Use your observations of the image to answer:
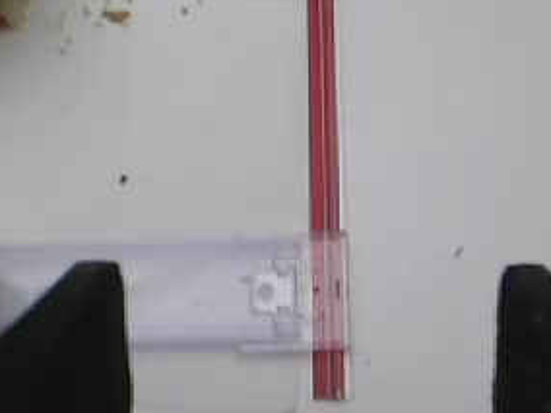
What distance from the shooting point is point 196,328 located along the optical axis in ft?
1.038

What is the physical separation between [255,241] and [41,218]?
0.073 metres

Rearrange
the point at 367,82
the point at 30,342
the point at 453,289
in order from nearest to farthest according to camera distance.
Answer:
the point at 30,342 → the point at 453,289 → the point at 367,82

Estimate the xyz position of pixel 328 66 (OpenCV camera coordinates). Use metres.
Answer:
(0.019, -0.051, 0.341)

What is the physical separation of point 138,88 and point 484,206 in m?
0.129

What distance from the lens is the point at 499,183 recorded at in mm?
326

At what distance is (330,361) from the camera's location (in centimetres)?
31.2

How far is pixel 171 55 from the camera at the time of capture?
0.345 m

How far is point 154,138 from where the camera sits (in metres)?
0.336

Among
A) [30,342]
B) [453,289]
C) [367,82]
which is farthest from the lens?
[367,82]

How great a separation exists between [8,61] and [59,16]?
0.97 inches

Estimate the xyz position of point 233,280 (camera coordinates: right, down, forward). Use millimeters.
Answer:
(-14, 24, 320)

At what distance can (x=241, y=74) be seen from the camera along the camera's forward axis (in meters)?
0.342

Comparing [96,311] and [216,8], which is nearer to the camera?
[96,311]

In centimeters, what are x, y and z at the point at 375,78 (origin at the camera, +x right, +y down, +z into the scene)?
(3.6, -4.6, 33.9)

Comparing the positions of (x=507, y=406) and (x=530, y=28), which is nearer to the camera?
(x=507, y=406)

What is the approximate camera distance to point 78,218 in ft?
1.077

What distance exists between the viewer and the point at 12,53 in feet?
1.141

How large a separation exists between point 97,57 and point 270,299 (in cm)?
11.0

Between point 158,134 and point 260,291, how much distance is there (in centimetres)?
6.7

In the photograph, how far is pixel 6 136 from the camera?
1.109ft

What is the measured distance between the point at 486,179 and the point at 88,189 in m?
0.137

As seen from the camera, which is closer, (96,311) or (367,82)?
(96,311)
